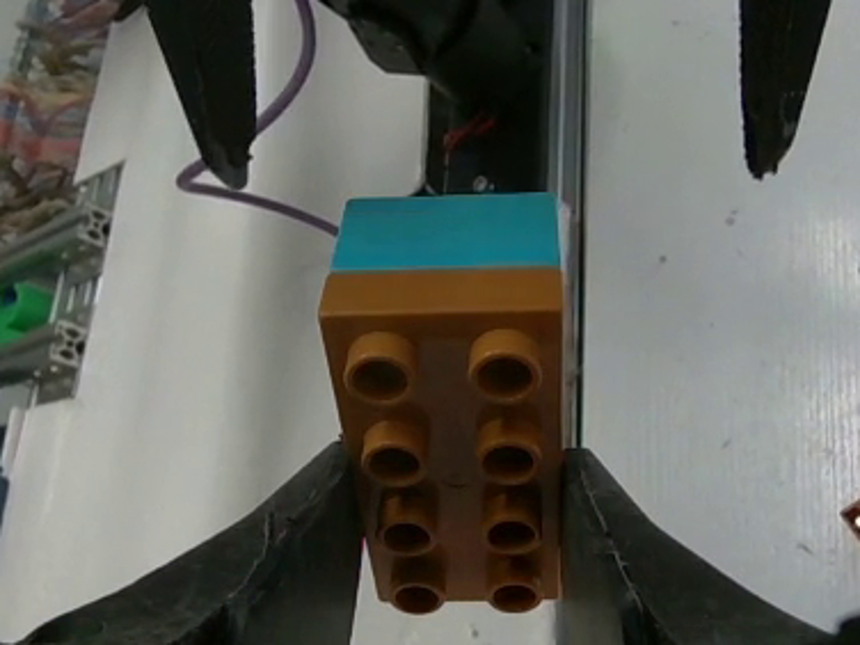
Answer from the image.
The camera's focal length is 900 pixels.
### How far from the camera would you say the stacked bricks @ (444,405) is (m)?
0.124 m.

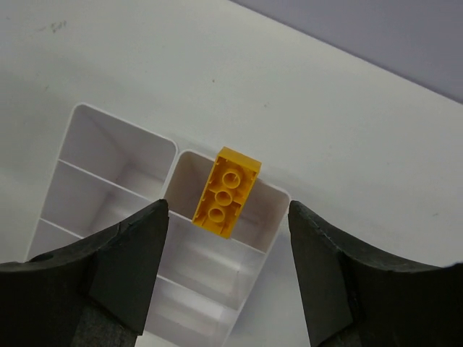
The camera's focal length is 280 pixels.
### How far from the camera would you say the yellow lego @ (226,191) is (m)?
0.202 m.

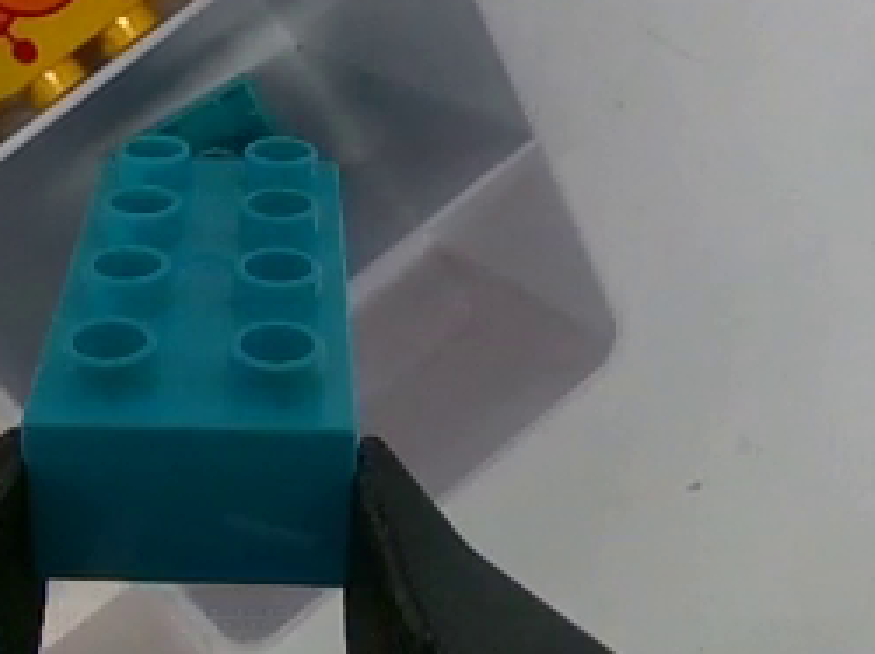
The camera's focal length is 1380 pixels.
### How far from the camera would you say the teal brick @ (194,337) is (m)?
0.140 m.

